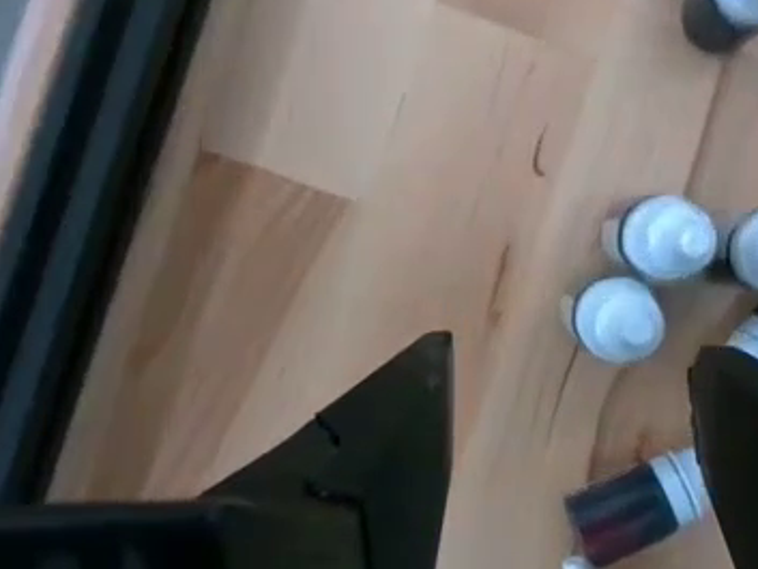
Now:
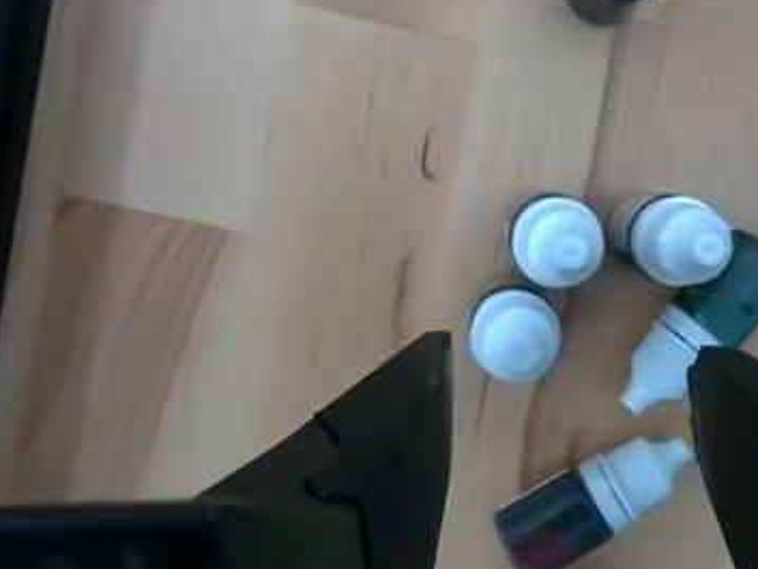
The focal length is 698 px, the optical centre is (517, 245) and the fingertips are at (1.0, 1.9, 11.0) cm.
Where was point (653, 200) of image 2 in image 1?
out of view
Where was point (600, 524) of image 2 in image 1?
[667, 516]
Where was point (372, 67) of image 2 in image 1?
[498, 68]
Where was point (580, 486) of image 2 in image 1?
[651, 478]
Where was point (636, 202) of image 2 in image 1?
[737, 212]
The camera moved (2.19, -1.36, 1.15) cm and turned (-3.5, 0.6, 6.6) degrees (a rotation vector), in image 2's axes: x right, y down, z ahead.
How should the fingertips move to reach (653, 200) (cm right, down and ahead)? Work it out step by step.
Same point in image 1: out of view, so can't triangulate
Depth by eye: about 14.4 cm
Right of the camera = (x - centre x) * depth / focal length = (653 - 517) * 14.4 / 698 = 2.8 cm
Down from the camera = (y - centre y) * depth / focal length = (200 - 245) * 14.4 / 698 = -0.9 cm
Offset = (right, down, depth) - fingertips = (2.8, -0.9, 14.4) - (1.0, 1.9, 11.0) = (1.8, -2.8, 3.4) cm
Between the fingers? no
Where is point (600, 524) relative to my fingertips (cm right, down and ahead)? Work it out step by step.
Same point in image 1: (667, 516)
Lens distortion: small
Without the rotation = (667, 516) rotated by (3.5, -0.6, -6.6) degrees = (683, 450)
Disparity in x = 683 - 600 = 83 px
Pixels from centre = 683 - 517 = 166 px
Depth = (focal length * move right - pixels from centre * move ahead) / disparity = (698 * 2.19 - 166 * 1.15) / 83 = (1528.62 - 190.9) / 83 = 1337.72 / 83 = 16.1 cm
Right of the camera = (x - centre x) * depth / focal length = (600 - 517) * 16.1 / 698 = 1.9 cm
Down from the camera = (y - centre y) * depth / focal length = (524 - 245) * 16.1 / 698 = 6.4 cm
Offset = (right, down, depth) - fingertips = (1.9, 6.4, 16.1) - (1.0, 1.9, 11.0) = (0.9, 4.5, 5.1) cm
Between the fingers? no
